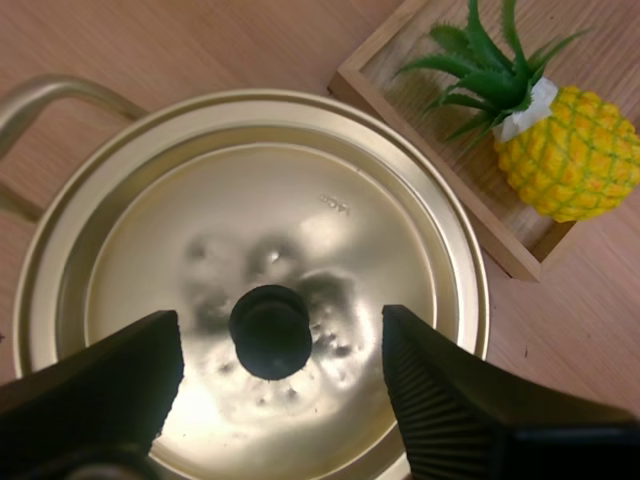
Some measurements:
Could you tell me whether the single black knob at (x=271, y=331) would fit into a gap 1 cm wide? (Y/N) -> N.
